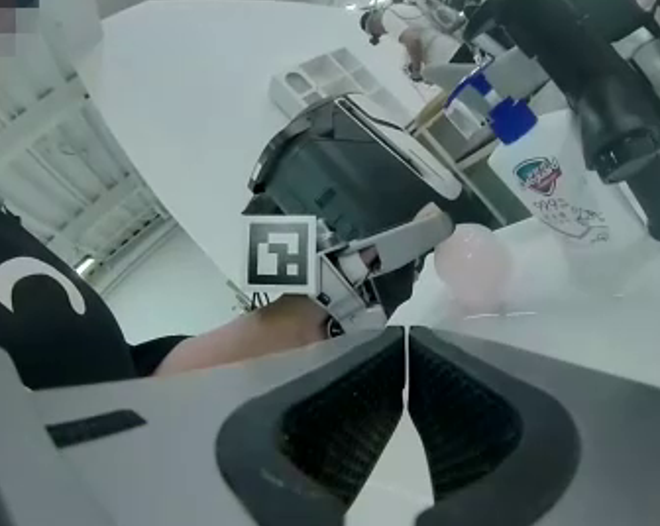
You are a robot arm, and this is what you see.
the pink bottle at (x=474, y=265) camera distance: 0.272 m
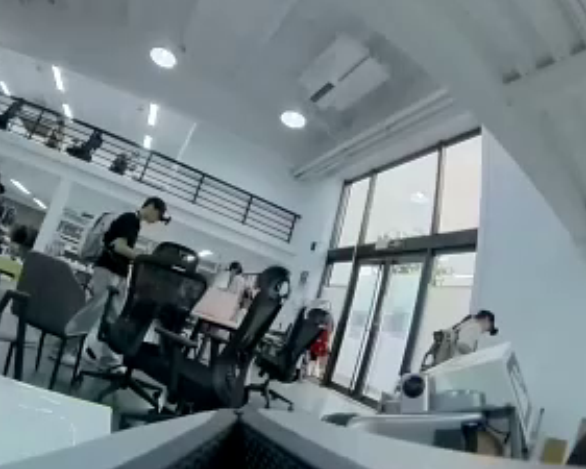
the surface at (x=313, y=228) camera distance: 7.415 m
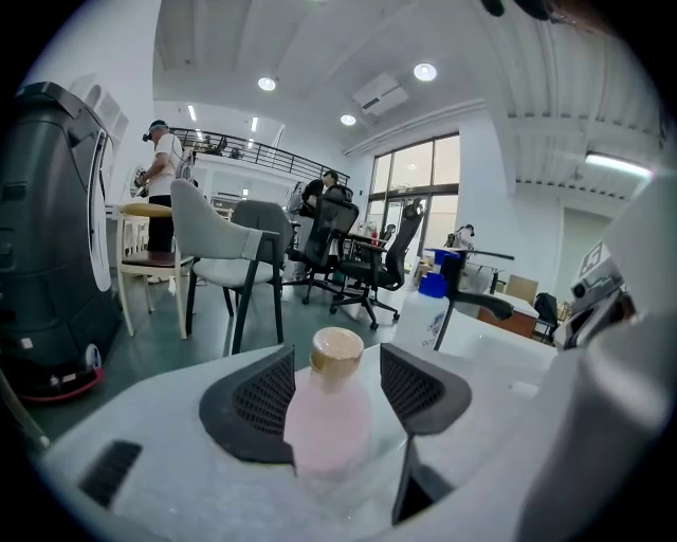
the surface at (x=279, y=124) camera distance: 4.701 m
